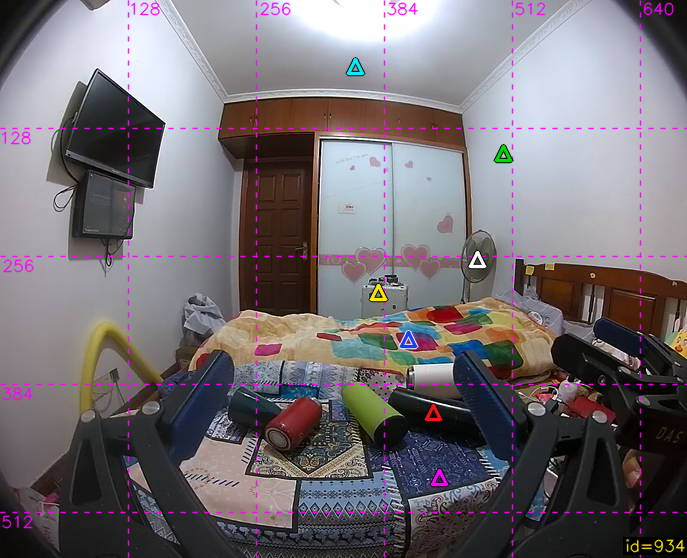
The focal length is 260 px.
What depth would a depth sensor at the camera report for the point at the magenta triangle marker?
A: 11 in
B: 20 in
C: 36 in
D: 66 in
A: 11 in
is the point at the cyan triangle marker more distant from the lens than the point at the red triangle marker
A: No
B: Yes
B: Yes
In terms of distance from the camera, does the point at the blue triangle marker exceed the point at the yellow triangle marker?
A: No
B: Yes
A: No
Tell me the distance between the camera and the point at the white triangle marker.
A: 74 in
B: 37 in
A: 74 in
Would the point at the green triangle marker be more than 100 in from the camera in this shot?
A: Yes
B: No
B: No
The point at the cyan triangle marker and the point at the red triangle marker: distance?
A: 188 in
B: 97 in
B: 97 in
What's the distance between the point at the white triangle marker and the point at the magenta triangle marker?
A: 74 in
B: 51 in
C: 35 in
A: 74 in
